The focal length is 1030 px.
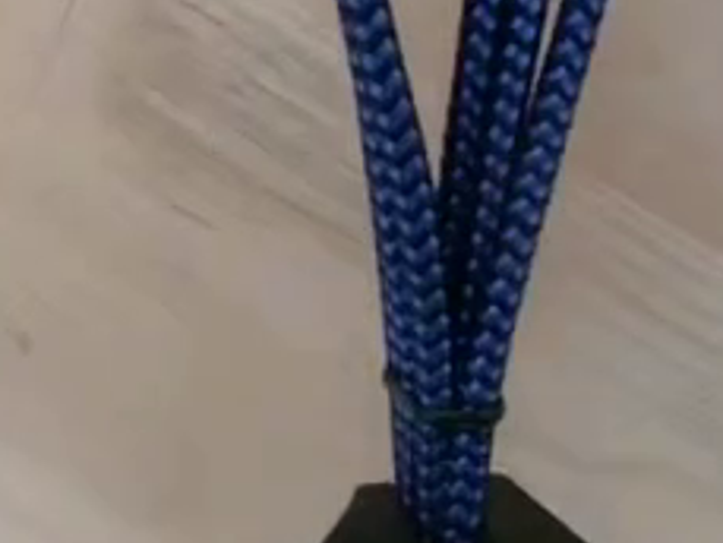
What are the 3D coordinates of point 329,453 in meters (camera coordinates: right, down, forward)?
(-0.005, 0.030, 0.169)

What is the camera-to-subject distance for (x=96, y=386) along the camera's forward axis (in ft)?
0.563

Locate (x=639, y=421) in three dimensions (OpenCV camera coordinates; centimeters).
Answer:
(4.3, 2.4, 16.0)

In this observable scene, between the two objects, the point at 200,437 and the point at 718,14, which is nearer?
the point at 718,14

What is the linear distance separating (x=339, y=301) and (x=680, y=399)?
55 mm

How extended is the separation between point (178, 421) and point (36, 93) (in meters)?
0.058

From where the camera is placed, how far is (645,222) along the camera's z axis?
0.153m

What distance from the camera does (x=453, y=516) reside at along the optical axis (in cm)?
9.0

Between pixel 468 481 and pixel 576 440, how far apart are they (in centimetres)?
7.6

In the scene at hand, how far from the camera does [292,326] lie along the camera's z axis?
0.164 metres

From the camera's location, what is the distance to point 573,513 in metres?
0.165

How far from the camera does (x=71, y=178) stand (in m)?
0.164

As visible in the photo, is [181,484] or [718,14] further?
[181,484]

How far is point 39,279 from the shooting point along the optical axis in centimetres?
16.8

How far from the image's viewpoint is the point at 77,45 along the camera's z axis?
6.24 inches

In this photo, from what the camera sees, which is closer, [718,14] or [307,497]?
[718,14]

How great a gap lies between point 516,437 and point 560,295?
0.024 m

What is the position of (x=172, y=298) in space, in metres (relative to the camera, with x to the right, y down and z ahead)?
(-0.031, 0.005, 0.166)

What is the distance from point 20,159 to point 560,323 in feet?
0.294

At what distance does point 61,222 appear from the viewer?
0.166 metres
